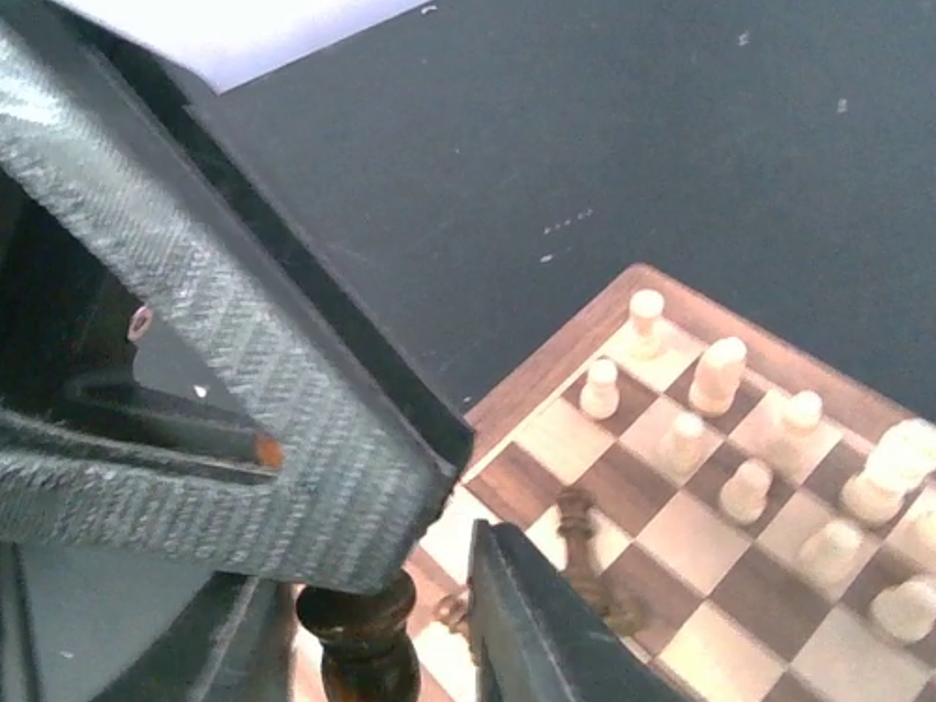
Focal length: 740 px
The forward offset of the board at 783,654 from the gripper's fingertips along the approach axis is 0.100 metres.
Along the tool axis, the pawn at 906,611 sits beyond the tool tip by 0.098 metres.
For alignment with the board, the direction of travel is right.
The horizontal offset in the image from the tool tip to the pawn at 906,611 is 0.170 metres right.
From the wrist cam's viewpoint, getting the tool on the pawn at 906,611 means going down.
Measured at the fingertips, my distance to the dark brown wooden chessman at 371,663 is 0.012 metres.
